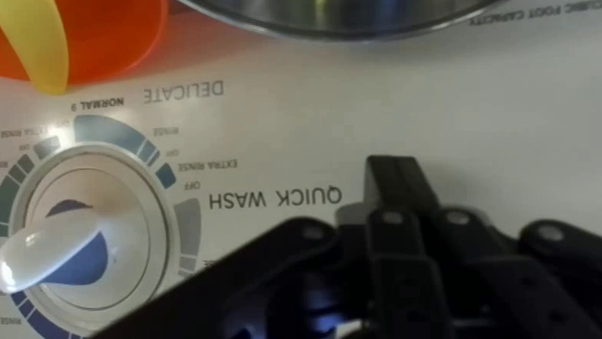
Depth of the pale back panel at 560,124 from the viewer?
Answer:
16.7 centimetres
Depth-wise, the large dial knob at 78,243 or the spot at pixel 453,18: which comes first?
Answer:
the spot at pixel 453,18
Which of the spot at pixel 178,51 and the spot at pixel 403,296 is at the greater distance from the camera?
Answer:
the spot at pixel 178,51
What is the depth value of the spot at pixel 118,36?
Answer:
20.4 centimetres
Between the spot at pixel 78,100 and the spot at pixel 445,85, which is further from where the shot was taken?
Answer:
the spot at pixel 78,100
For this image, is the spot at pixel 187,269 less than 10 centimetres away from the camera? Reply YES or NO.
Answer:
NO
